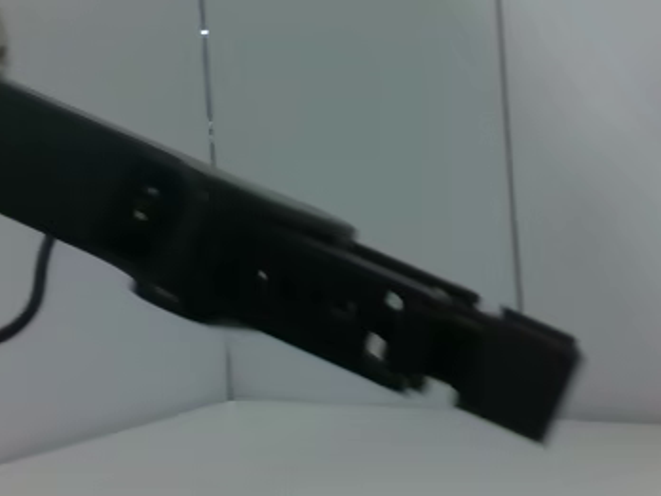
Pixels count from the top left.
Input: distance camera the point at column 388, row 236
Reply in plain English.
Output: In camera coordinates, the point at column 388, row 236 has a depth of 1.25 metres.
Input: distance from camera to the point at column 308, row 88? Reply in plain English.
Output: Relative to the camera, the point at column 308, row 88 sits at a depth of 1.28 metres.
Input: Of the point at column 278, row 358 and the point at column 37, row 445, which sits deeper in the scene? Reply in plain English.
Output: Of the point at column 278, row 358 and the point at column 37, row 445, the camera is farther from the point at column 278, row 358.
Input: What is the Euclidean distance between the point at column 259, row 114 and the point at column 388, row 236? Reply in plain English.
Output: The vector from the point at column 259, row 114 to the point at column 388, row 236 has a length of 0.22 metres.
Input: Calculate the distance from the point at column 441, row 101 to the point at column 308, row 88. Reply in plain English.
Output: The direct distance between the point at column 441, row 101 and the point at column 308, row 88 works out to 0.17 metres.
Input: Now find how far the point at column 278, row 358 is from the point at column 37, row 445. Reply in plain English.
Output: Taking depth into account, the point at column 37, row 445 and the point at column 278, row 358 are 0.31 metres apart.
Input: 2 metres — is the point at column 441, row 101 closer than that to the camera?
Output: Yep.
